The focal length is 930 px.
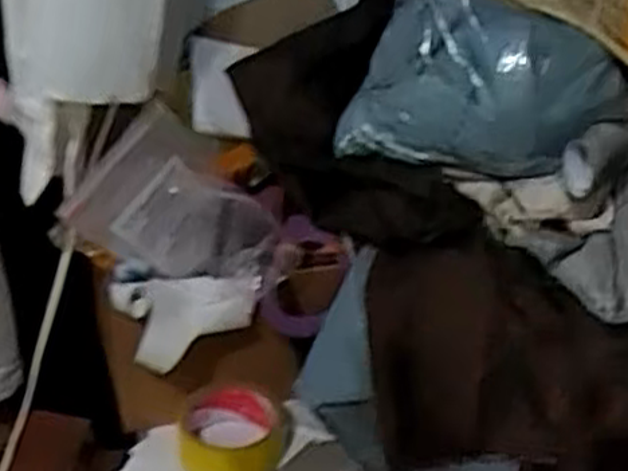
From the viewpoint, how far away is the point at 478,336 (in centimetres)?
86.3

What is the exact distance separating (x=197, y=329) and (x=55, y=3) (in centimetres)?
29.7

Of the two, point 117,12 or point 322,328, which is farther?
point 322,328

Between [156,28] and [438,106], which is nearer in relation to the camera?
[156,28]

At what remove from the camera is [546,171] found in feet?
2.771

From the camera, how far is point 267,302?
851mm

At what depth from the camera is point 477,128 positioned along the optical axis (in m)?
0.832

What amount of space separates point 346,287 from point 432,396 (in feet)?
0.445

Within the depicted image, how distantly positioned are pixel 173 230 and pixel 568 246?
36.2 centimetres

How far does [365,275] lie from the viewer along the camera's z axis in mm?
860

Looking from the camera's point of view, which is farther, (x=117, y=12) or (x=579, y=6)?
(x=579, y=6)

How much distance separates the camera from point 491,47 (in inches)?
32.38

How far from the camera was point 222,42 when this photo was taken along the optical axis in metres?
0.876

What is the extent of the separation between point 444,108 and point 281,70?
0.172 meters

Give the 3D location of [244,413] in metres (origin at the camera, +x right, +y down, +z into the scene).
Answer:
(-0.065, 0.169, 0.890)

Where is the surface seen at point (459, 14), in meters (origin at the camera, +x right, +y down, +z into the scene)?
(0.133, -0.203, 0.838)

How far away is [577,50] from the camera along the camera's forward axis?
0.821 meters

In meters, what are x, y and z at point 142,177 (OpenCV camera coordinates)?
(-0.144, -0.049, 0.791)

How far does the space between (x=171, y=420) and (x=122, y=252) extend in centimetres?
18.4

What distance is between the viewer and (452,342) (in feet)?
2.845

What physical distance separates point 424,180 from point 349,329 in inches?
6.41
